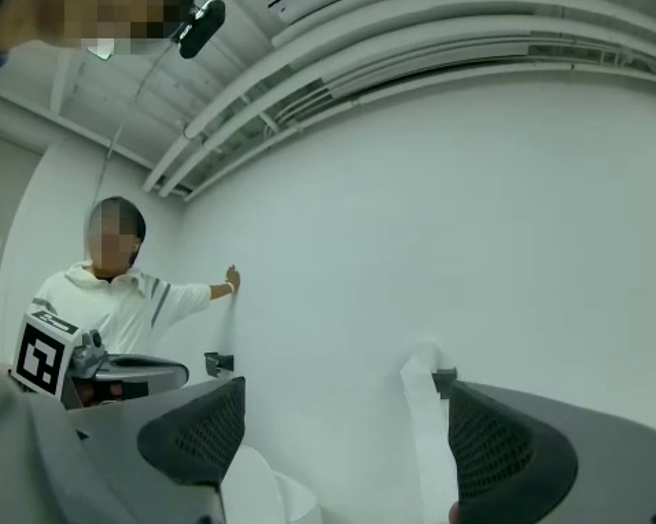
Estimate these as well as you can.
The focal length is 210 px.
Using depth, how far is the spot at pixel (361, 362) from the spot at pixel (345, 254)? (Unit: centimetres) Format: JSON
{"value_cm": 45.3}
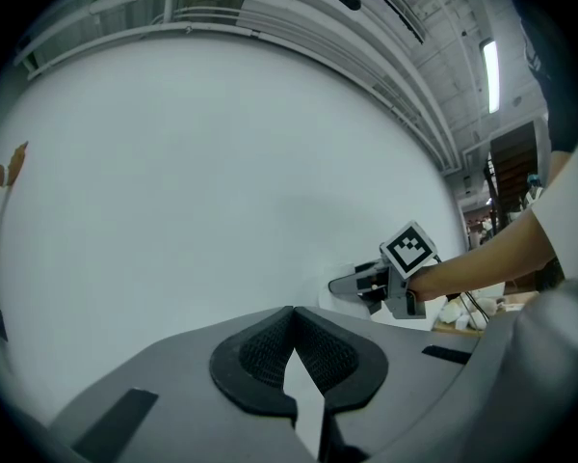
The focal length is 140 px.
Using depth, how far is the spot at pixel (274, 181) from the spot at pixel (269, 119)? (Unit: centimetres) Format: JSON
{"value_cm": 22.8}
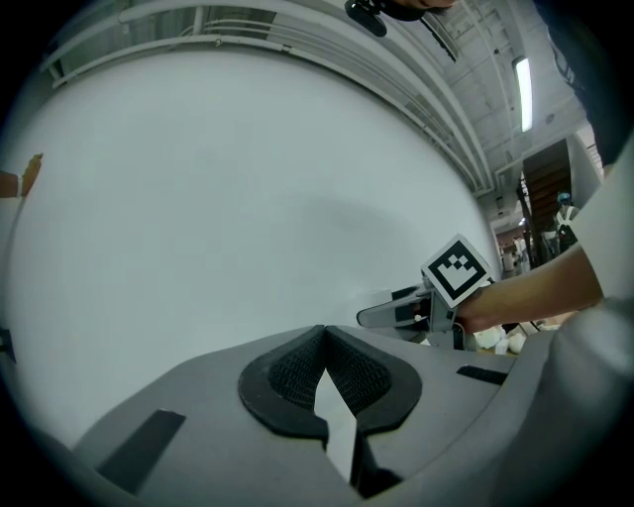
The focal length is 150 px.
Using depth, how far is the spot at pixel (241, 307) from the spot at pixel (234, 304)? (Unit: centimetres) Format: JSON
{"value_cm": 1.1}
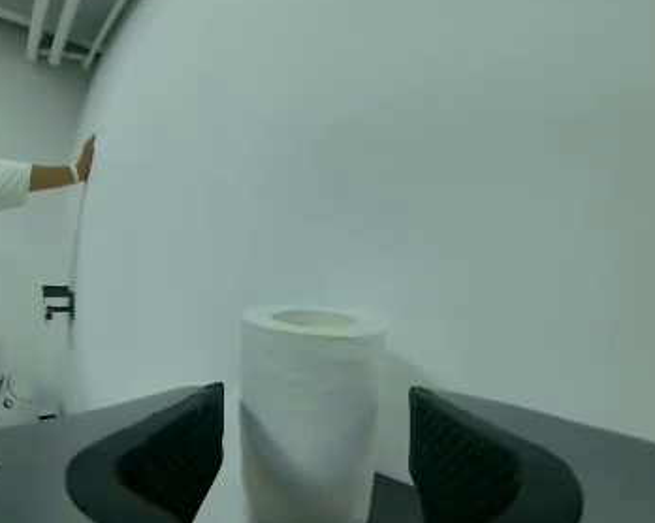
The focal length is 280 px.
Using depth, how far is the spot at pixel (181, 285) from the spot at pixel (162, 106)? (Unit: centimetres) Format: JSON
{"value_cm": 31.1}
